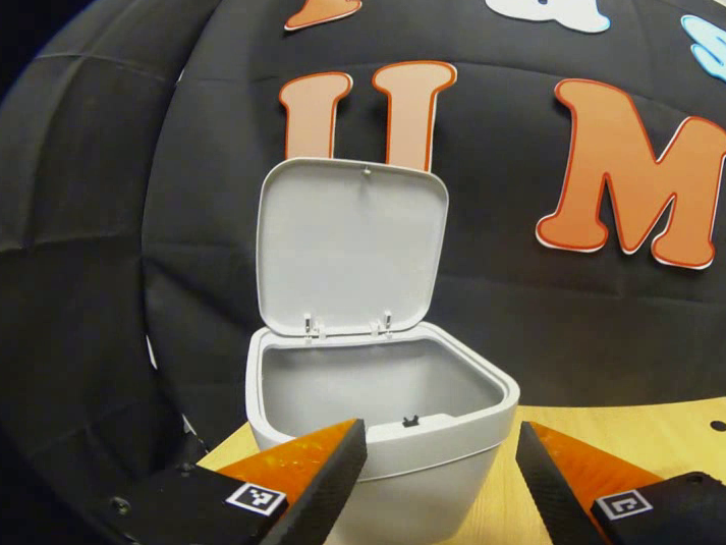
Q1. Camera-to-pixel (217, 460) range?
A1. 0.403 m

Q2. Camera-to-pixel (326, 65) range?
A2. 0.496 m

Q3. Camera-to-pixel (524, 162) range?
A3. 0.419 m

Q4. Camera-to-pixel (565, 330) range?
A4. 0.479 m

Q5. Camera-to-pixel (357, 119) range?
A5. 0.503 m

